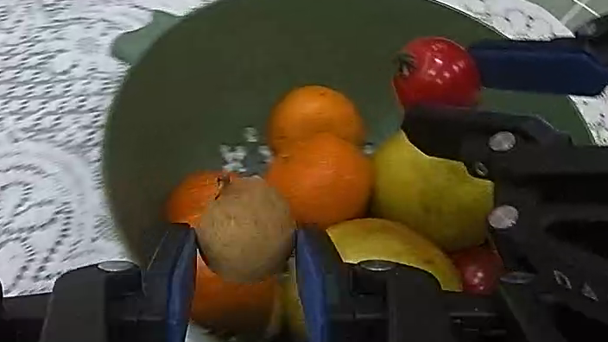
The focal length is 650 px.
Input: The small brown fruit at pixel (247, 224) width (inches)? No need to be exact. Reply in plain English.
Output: The span of the small brown fruit at pixel (247, 224) from edge to edge is 1 in.
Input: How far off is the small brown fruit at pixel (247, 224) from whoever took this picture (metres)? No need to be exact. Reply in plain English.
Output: The small brown fruit at pixel (247, 224) sits 0.15 m from the camera.
